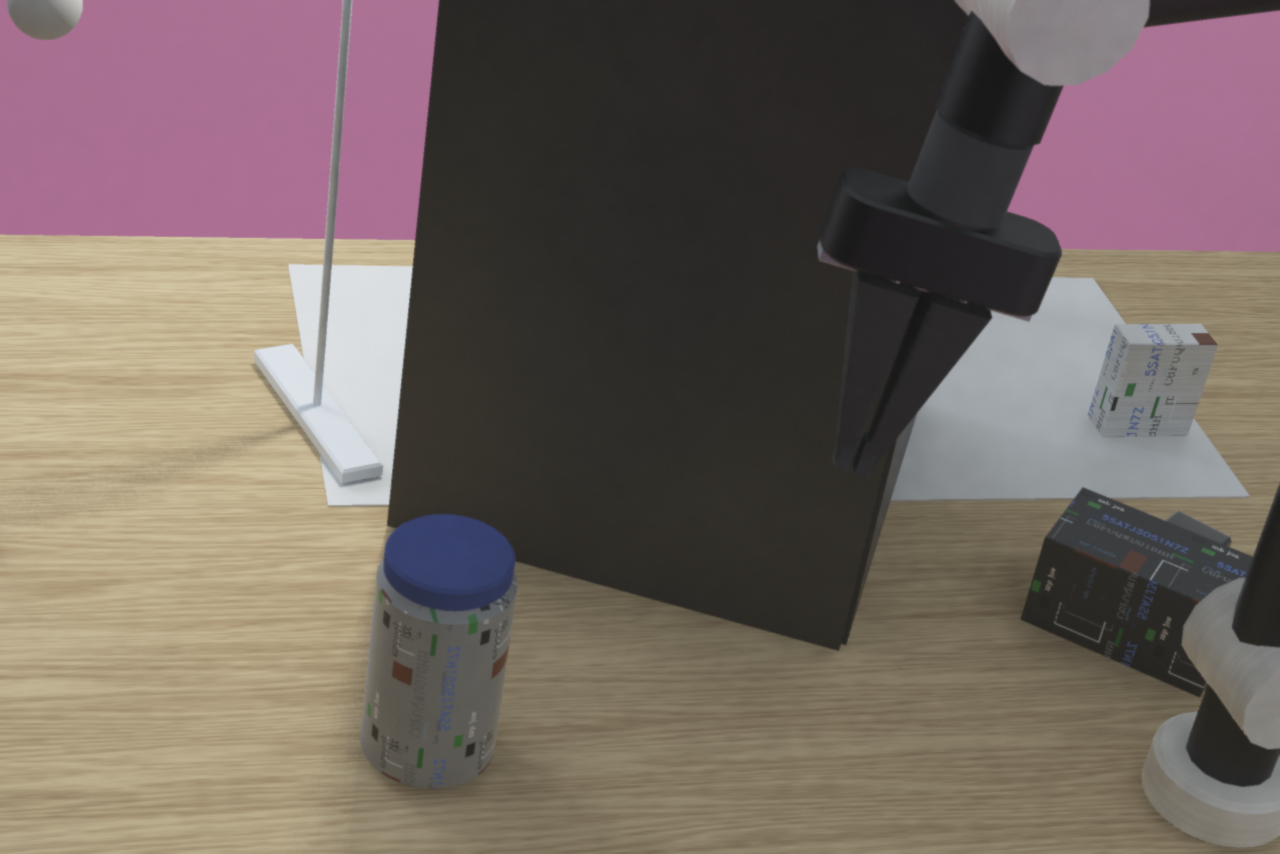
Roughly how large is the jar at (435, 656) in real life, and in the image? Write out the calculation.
Real size: about 15.7 cm
Opposite edges: (417, 786), (456, 515)
Size in the image = sqrt((456 - 417)^2 + (786 - 515)^2) = 274 px
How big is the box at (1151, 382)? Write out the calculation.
Real size: about 8.9 cm
Opposite edges: (1135, 436), (1169, 324)
Size in the image = sqrt((1169 - 1135)^2 + (436 - 324)^2) = 117 px
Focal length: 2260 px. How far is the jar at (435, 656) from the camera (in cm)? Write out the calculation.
Distance = focal length * real size / size in the image = 2260 * 15.7 / 274 = 129.5 cm
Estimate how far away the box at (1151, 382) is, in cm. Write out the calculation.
Distance = focal length * real size / size in the image = 2260 * 8.9 / 117 = 171.9 cm
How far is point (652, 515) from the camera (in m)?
1.432
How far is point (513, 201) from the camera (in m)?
1.342
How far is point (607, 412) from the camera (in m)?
1.401
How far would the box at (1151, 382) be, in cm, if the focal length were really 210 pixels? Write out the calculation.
Distance = focal length * real size / size in the image = 210 * 8.9 / 117 = 16.0 cm
